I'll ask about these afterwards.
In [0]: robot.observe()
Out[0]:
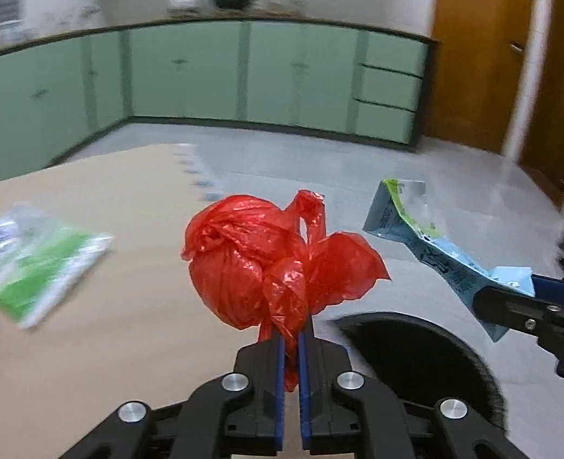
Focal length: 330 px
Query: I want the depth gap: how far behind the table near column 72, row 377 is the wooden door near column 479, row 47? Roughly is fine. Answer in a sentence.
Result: It's 176 cm deeper.
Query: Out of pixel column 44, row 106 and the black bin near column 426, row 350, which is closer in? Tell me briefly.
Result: The black bin near column 426, row 350.
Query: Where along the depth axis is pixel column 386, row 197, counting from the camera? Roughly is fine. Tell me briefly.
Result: About 19 cm.
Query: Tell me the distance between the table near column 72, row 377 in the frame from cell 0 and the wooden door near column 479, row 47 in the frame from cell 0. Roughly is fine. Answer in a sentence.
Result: I get 285 cm.
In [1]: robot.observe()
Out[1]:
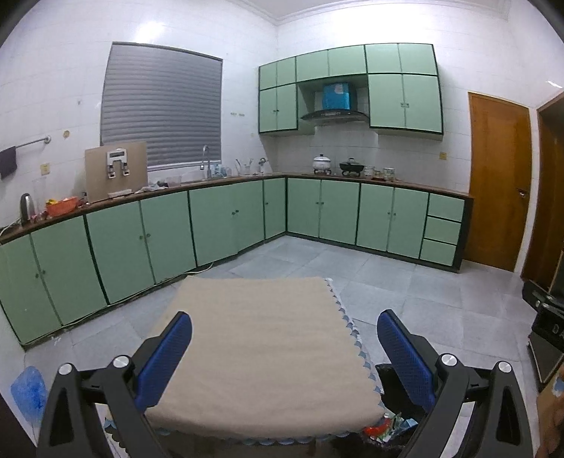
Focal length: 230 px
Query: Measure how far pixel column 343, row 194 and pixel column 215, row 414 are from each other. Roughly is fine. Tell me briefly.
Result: Straight line: 236 cm.
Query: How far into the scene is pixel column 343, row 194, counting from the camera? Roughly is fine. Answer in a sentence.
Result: I'd say 242 cm.
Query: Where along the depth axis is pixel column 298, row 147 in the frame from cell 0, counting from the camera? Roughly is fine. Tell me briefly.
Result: 195 cm or so.
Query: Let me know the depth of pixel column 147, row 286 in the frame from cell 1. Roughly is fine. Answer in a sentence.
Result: Its depth is about 156 cm.
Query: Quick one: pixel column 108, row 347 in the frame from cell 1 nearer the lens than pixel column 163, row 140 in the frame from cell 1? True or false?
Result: true
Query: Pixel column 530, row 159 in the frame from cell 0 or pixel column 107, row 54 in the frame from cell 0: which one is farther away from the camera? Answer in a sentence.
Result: Pixel column 530, row 159 in the frame from cell 0 is the more distant one.
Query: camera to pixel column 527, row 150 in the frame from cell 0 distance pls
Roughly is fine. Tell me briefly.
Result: 213 cm.
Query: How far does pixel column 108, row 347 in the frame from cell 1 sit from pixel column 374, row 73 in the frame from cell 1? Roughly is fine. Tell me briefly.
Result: About 328 cm, straight-line.
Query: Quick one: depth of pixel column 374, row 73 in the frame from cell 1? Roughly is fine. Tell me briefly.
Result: About 191 cm from the camera.
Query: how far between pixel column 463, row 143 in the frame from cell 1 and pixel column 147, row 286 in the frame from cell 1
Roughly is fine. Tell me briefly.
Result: About 345 cm, straight-line.
